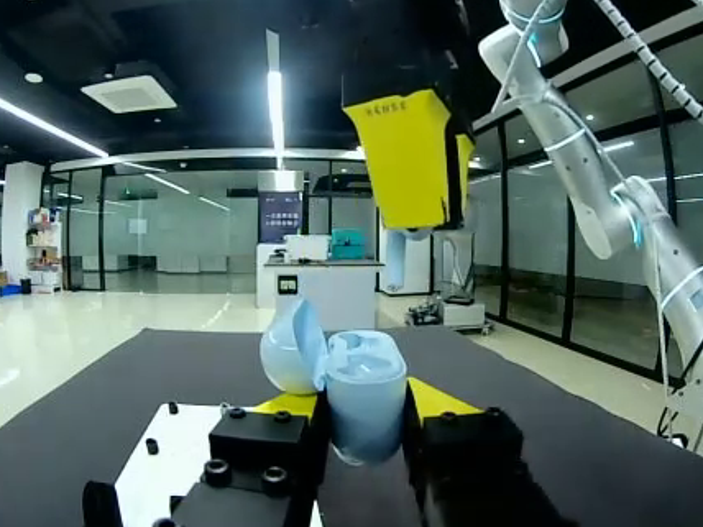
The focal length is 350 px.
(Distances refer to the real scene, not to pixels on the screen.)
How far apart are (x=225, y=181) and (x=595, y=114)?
494.8 centimetres

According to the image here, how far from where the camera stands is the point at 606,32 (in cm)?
173.2

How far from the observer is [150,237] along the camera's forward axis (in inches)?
188.79

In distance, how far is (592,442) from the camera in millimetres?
238

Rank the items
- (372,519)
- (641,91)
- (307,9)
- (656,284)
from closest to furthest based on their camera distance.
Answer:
1. (307,9)
2. (372,519)
3. (656,284)
4. (641,91)

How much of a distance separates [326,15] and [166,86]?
4.19 meters

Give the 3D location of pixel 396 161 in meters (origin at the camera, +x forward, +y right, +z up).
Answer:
(0.092, 0.012, 0.028)

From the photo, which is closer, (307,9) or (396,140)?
(396,140)

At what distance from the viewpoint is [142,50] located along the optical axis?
258.4 cm

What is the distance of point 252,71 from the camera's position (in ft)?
10.94

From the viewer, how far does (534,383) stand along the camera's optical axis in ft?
1.33

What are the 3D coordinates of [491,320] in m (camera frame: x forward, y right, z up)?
(3.345, 1.445, -0.606)

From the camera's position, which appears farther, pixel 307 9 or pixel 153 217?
pixel 153 217

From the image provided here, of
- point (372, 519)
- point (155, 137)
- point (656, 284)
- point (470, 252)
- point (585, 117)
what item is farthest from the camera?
point (155, 137)

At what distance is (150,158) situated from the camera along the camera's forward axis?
15.565 feet

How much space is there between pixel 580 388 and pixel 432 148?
212.9 cm

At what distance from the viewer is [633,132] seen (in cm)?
180.1

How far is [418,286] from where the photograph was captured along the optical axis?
14.546ft

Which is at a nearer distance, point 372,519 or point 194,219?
point 372,519

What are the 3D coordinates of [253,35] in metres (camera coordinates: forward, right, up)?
(2.695, -0.979, 2.163)

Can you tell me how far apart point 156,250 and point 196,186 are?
1.18 m

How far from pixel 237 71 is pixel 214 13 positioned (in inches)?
39.57

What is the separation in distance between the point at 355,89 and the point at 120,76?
13.336 ft
